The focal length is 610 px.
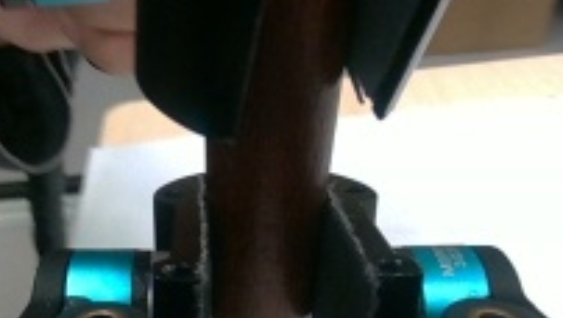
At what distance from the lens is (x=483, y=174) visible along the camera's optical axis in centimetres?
43.9

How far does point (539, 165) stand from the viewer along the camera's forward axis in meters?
0.445

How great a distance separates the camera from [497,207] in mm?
409

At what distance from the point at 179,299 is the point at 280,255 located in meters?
0.022

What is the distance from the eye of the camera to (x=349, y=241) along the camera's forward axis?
8.3 cm

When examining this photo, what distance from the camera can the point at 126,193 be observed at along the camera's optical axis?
17.06 inches

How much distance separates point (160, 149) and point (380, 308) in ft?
1.378

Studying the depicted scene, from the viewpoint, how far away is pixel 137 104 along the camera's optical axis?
552 millimetres

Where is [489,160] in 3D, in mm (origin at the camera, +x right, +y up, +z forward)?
(143, -2, 451)

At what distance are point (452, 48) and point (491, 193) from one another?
1.657 metres

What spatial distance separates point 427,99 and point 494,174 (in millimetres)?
126

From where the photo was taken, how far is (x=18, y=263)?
1.305 metres

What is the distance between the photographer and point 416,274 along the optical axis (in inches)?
2.92

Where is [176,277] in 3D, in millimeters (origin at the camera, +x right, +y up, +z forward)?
(-13, -14, 71)

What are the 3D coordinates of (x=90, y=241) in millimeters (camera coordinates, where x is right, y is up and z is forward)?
(-129, -55, 394)

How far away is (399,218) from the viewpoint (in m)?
0.403
